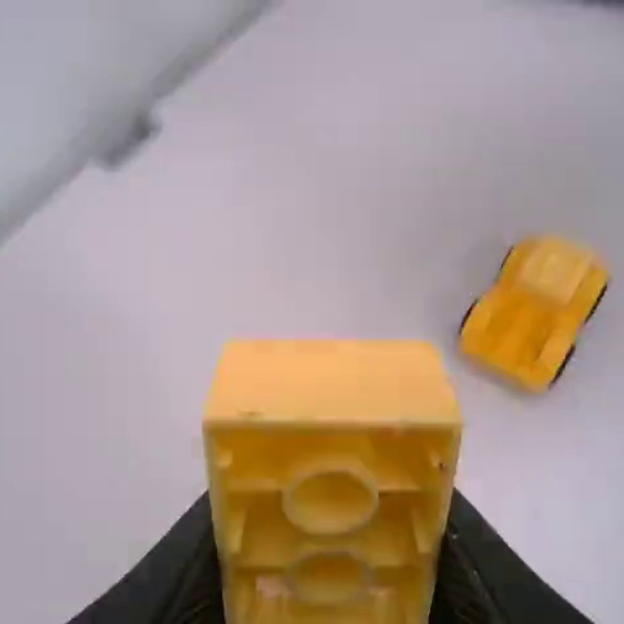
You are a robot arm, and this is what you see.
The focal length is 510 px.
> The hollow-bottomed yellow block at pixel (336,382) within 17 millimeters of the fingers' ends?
No.
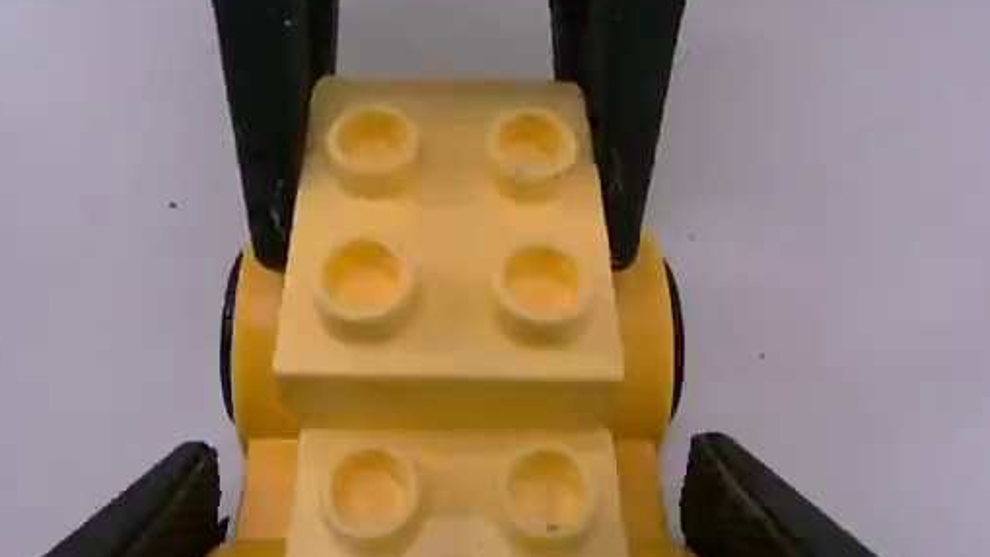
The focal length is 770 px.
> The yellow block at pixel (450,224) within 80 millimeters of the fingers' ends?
Yes.
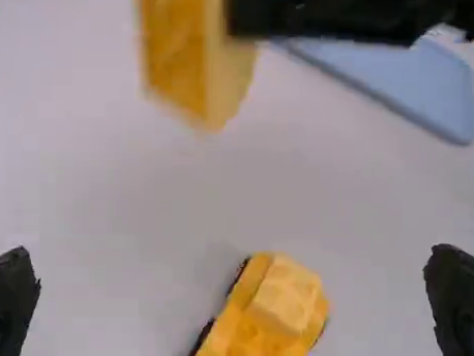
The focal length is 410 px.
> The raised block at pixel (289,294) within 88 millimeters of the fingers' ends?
No.
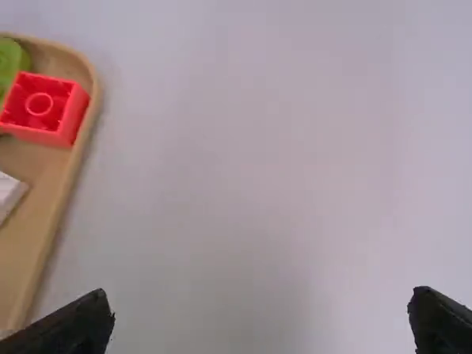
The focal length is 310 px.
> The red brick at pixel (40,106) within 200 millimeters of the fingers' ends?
Yes.
